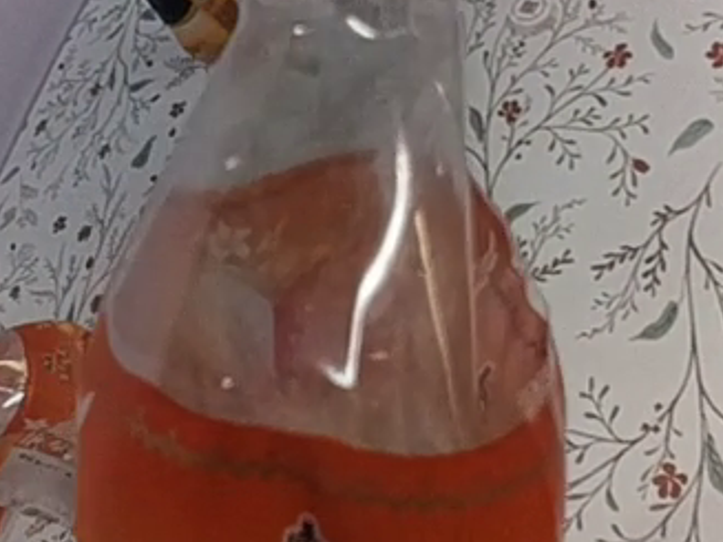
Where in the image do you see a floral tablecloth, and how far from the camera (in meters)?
column 675, row 231, 0.362m
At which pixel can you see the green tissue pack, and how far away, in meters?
Green tissue pack not visible
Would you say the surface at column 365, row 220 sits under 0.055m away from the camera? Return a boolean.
False
